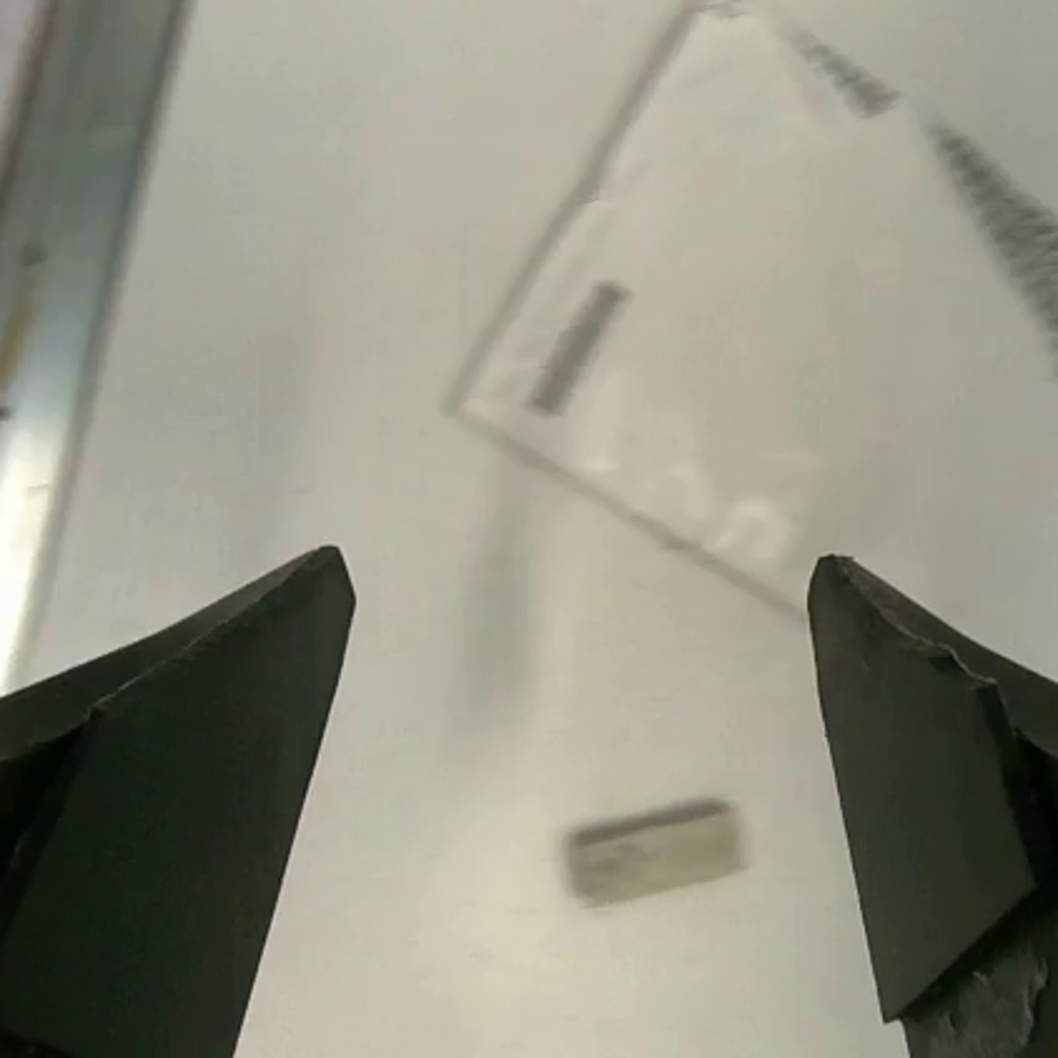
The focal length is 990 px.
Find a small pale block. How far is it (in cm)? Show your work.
Position in the image: (655, 853)
Opposite edges: (567, 873), (740, 830)
Size in the image = sqrt((740 - 567)^2 + (873 - 830)^2) = 178 px
True size ≈ 5.7 cm
Distance from the camera = focal length * true size / size in the image = 990 * 5.7 / 178 = 31.7 cm
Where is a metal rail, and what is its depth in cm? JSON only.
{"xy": [46, 279], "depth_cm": 30.3}
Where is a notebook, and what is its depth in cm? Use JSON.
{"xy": [821, 407], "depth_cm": 33.2}
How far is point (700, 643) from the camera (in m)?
0.322
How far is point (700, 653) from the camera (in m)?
0.322
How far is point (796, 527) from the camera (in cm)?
32.9
